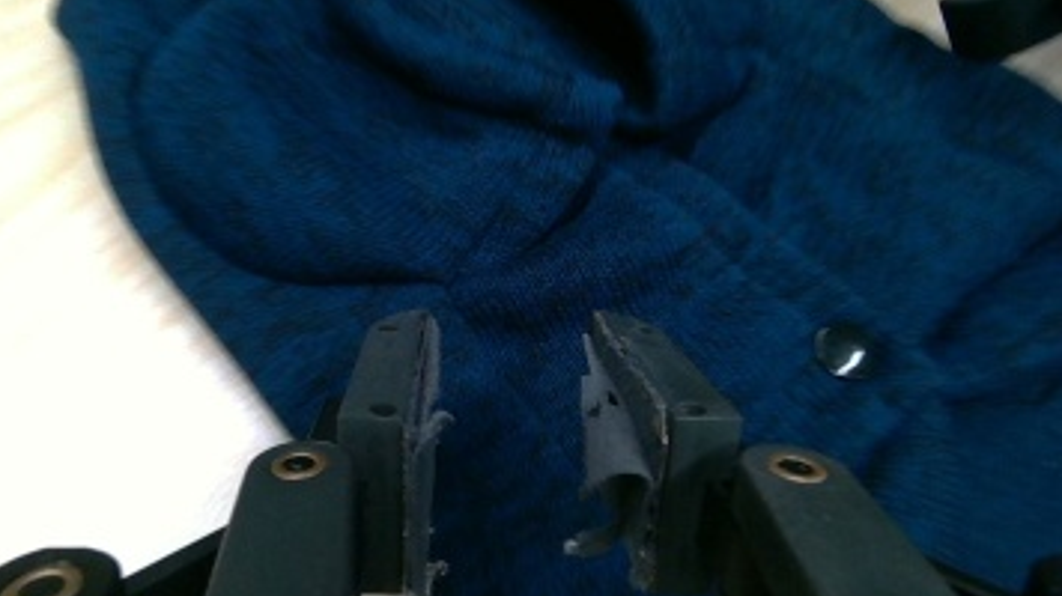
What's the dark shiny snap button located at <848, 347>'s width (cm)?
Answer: About 1.2 centimeters.
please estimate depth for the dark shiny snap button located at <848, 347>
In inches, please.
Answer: About 5.1 inches.
